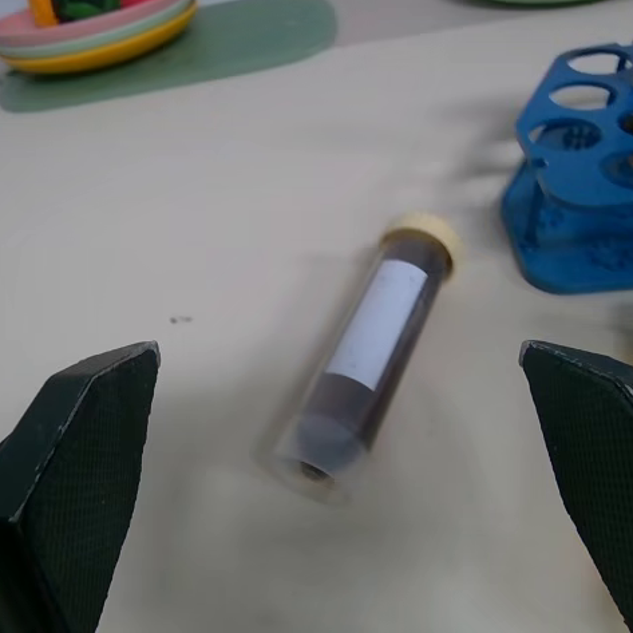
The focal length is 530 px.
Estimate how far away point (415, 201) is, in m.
0.262
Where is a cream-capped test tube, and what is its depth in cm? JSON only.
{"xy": [320, 453], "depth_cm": 14.4}
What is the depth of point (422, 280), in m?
0.184
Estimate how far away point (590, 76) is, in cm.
23.6
